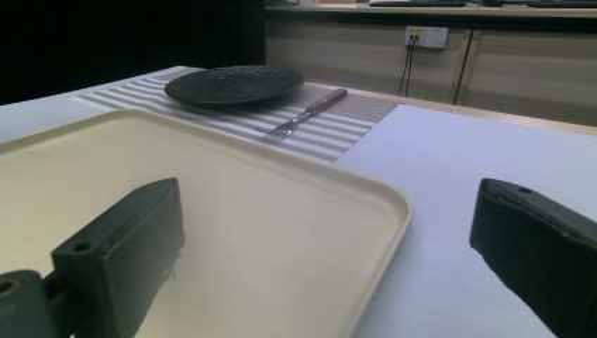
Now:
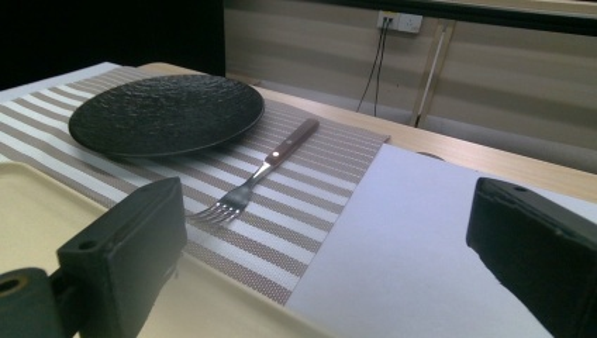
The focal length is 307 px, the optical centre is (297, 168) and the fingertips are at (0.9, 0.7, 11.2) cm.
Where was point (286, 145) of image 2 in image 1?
[321, 101]
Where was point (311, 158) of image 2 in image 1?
[341, 110]
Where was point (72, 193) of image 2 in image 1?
[174, 123]
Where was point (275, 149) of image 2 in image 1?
[313, 103]
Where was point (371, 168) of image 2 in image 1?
[387, 116]
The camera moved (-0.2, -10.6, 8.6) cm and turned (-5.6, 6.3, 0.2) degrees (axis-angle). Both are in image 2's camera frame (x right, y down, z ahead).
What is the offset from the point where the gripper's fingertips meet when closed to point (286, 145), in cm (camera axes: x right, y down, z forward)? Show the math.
Same point in image 1: (321, 101)
Lens distortion: small
Without the rotation = (321, 101) rotated by (5.6, -6.3, -0.2) degrees = (287, 69)
Parallax in y = 69 - 145 = -76 px
Pixels from centre = 69 - 168 = -99 px
Depth = (focal length * move down - pixels from centre * move ahead) / parallax = (307 * (-10.6) - (-99) * 8.6) / (-76) = (-3254.2 - (-851.4)) / (-76) = -2402.8 / (-76) = 31.6 cm
Right of the camera = (x - centre x) * depth / focal length = (286 - 297) * 31.6 / 307 = -1.1 cm
Down from the camera = (y - centre y) * depth / focal length = (145 - 168) * 31.6 / 307 = -2.4 cm
Offset = (right, down, depth) - fingertips = (-1.1, -2.4, 31.6) - (0.9, 0.7, 11.2) = (-2.0, -3.1, 20.4) cm
Between the fingers? no
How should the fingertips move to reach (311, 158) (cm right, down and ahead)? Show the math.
Same point in image 1: (341, 110)
Lens distortion: small
Without the rotation = (341, 110) rotated by (5.6, -6.3, -0.2) degrees = (307, 79)
Parallax in y = 79 - 158 = -79 px
Pixels from centre = 79 - 168 = -89 px
Depth = (focal length * move down - pixels from centre * move ahead) / parallax = (307 * (-10.6) - (-89) * 8.6) / (-79) = (-3254.2 - (-765.4)) / (-79) = -2488.8 / (-79) = 31.5 cm
Right of the camera = (x - centre x) * depth / focal length = (311 - 297) * 31.5 / 307 = 1.4 cm
Down from the camera = (y - centre y) * depth / focal length = (158 - 168) * 31.5 / 307 = -1.0 cm
Offset = (right, down, depth) - fingertips = (1.4, -1.0, 31.5) - (0.9, 0.7, 11.2) = (0.5, -1.7, 20.3) cm
Between the fingers? no
